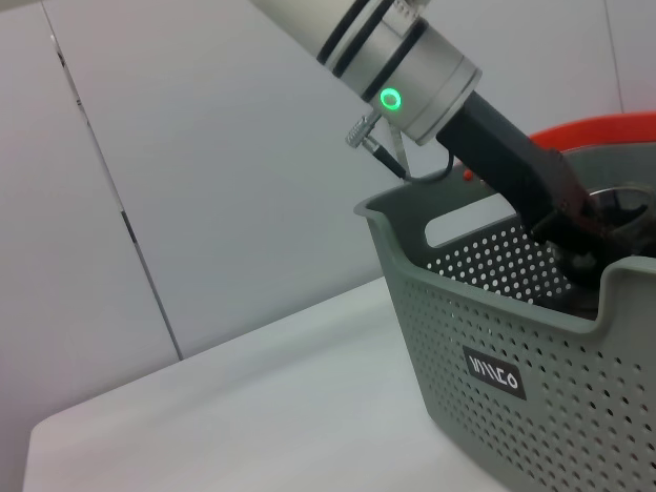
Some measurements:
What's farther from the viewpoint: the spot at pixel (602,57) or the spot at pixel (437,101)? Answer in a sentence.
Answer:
The spot at pixel (602,57), it's more distant.
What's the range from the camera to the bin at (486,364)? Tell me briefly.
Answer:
392mm.
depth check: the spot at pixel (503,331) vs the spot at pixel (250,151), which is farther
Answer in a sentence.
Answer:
My answer is the spot at pixel (250,151).
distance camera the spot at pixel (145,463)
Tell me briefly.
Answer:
631mm or so.
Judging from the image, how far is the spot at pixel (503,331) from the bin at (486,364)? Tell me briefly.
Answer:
Just about 42mm.
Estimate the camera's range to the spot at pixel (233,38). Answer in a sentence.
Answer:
I'd estimate 853mm.
